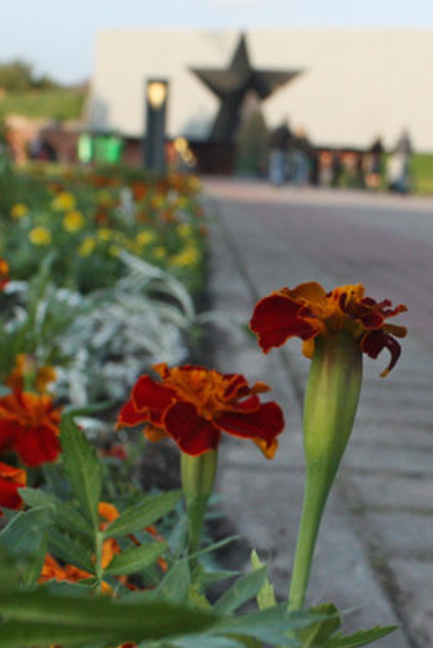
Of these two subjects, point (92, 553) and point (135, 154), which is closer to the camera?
point (92, 553)

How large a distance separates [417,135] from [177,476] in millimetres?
26148

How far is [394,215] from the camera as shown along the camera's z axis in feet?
43.9

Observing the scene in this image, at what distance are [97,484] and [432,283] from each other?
5.48 metres

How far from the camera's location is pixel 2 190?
17.3 feet

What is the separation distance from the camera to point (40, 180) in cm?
619

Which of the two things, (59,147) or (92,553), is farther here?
(59,147)

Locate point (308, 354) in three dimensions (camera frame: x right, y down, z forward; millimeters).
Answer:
(53, 18, 575)

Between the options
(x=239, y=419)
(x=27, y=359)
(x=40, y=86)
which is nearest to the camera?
(x=239, y=419)

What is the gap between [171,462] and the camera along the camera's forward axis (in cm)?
212

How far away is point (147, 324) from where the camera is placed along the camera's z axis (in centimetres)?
287

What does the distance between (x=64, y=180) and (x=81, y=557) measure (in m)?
5.53

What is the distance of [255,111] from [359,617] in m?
27.7

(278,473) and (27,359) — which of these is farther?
(278,473)

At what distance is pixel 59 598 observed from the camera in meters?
0.31

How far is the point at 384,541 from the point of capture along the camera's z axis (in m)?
1.84

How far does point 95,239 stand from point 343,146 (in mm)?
23915

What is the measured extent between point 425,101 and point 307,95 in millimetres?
3129

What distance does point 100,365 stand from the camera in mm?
2634

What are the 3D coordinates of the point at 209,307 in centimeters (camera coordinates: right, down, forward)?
(-3, -7, 415)

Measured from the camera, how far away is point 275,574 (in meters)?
1.60

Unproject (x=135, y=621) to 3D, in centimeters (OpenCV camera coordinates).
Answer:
(-3, 9, 31)

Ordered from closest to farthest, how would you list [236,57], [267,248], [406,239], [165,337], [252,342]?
1. [165,337]
2. [252,342]
3. [267,248]
4. [406,239]
5. [236,57]
